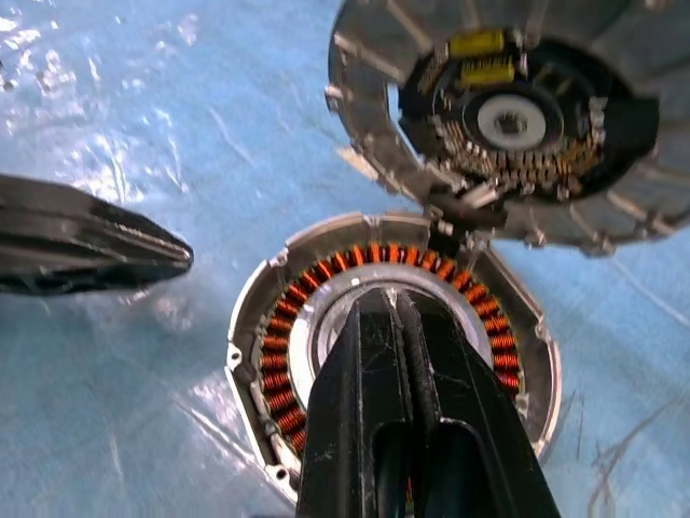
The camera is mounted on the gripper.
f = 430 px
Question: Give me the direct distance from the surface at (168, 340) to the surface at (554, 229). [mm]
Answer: 138

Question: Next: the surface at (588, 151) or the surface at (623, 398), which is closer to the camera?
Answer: surface at (588, 151)

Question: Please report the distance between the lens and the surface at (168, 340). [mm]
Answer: 162

